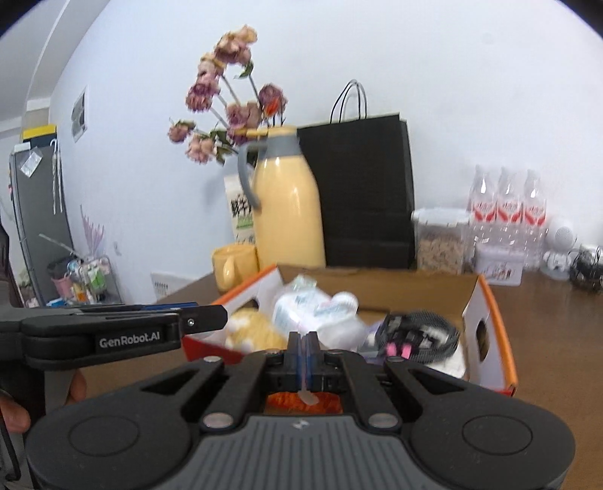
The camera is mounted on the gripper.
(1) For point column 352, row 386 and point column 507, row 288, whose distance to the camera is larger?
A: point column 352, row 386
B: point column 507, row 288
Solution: B
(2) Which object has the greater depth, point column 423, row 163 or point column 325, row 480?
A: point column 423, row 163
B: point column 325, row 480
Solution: A
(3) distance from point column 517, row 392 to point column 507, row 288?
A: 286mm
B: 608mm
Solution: A
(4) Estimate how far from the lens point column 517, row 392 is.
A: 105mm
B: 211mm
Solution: B
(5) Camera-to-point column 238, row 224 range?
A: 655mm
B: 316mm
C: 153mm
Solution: A
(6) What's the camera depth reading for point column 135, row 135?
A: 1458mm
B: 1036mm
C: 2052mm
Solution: B
